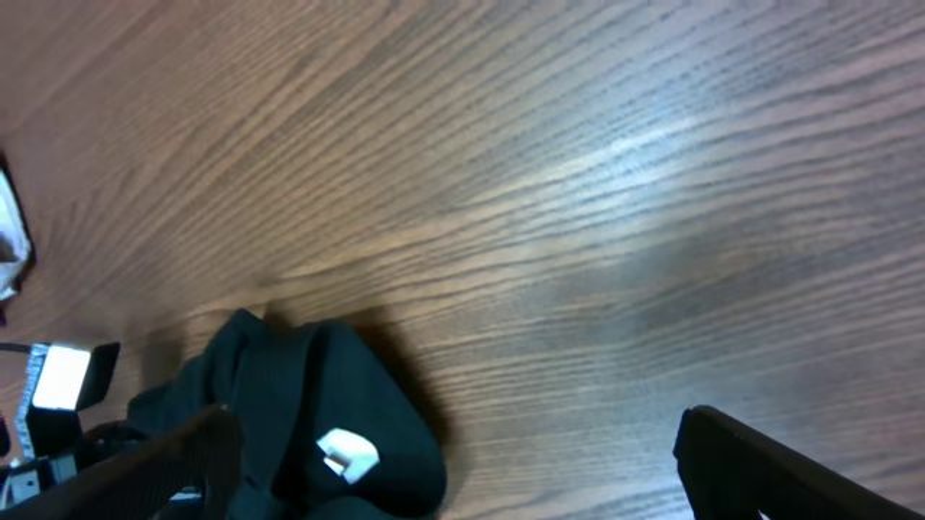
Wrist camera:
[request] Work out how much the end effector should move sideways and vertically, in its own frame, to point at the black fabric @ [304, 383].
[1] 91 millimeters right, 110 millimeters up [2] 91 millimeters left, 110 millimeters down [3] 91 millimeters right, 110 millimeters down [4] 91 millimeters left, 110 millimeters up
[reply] 2
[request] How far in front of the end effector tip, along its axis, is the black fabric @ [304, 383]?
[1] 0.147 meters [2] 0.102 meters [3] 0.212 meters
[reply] 1
